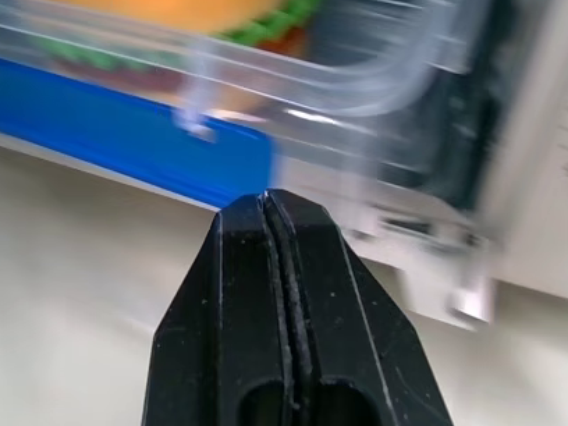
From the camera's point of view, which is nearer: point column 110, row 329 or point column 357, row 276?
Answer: Point column 357, row 276, it seems.
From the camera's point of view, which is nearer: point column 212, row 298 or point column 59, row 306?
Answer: Point column 212, row 298, it seems.
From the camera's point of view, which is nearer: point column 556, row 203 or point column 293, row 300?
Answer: Point column 293, row 300, it seems.
